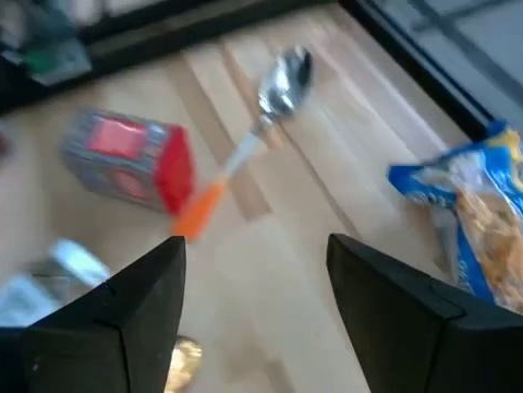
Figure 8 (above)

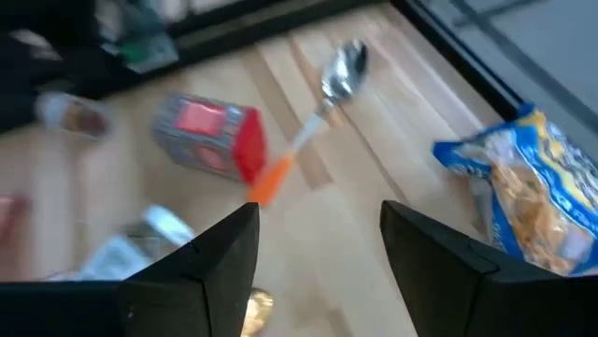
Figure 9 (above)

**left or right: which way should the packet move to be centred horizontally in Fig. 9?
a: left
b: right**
a

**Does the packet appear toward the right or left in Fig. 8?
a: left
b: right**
b

